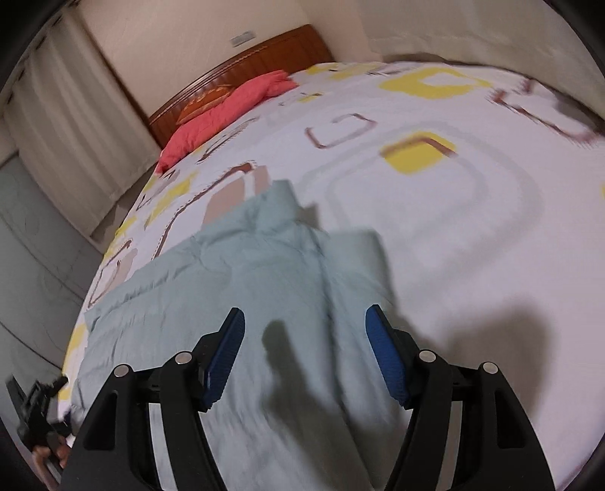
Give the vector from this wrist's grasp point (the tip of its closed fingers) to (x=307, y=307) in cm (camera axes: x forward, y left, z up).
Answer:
(2.2, 0.0, 0.1)

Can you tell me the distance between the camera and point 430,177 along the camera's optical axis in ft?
0.664

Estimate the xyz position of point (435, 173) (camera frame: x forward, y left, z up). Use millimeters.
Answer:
(203, -133, 84)

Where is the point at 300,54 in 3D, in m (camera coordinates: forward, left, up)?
(1.153, 0.038, 1.368)

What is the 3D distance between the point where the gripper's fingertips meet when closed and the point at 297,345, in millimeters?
23

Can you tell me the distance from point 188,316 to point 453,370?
20.5 centimetres

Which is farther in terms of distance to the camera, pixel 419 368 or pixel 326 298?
pixel 326 298

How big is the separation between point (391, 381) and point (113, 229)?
2.583m

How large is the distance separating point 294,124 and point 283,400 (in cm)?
53.7

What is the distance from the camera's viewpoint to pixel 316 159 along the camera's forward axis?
32.4cm

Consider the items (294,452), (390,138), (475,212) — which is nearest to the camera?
(294,452)

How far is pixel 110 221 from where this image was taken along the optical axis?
1665 millimetres

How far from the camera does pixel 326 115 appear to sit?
43.9 cm

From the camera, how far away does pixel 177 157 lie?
3.421 ft

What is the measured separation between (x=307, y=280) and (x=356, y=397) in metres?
0.087

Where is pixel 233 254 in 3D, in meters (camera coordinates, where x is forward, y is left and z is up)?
(0.211, 0.068, -0.001)

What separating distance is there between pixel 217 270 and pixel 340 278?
0.118 m

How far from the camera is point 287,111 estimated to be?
61.4 cm

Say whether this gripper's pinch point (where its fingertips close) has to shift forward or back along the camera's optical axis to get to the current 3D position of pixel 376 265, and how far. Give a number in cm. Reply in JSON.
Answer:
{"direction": "forward", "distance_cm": 2.9}

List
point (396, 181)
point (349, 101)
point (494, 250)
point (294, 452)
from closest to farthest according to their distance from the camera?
point (294, 452)
point (494, 250)
point (396, 181)
point (349, 101)

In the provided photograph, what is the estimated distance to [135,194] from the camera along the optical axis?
158.9 cm

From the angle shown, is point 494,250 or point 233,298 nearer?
point 494,250

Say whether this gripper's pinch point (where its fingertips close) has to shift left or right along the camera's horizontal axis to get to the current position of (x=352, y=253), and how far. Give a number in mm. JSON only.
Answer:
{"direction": "right", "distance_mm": 32}

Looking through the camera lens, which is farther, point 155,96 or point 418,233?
point 155,96

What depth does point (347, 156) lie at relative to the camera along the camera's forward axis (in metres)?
0.293

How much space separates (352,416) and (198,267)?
194 millimetres

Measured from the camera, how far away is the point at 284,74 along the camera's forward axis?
96.2 cm
